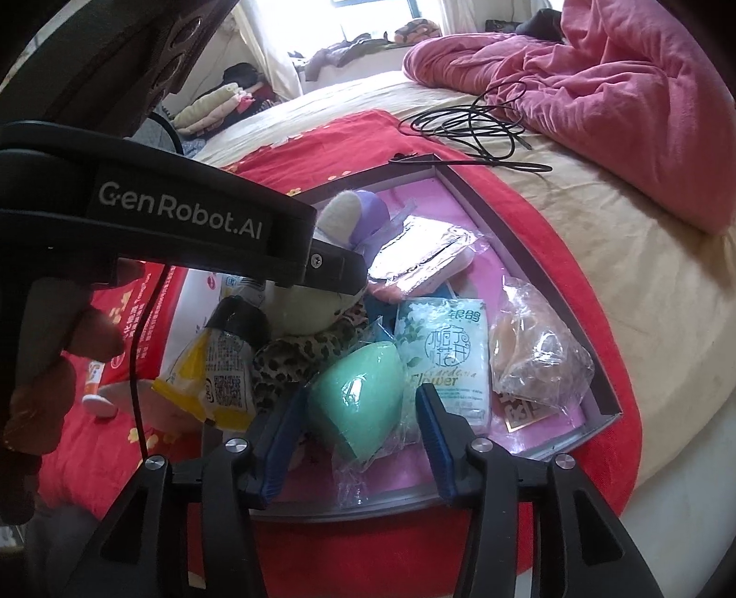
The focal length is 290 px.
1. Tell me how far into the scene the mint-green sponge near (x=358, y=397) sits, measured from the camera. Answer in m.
0.108 m.
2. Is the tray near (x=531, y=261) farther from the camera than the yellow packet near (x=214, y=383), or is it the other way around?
The tray.
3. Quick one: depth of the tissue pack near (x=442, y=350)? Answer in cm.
14.4 cm.
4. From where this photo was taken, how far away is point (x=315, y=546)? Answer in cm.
11.4 cm.
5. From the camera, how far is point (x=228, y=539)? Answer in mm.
38 mm.
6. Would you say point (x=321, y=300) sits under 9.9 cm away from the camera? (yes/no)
No.
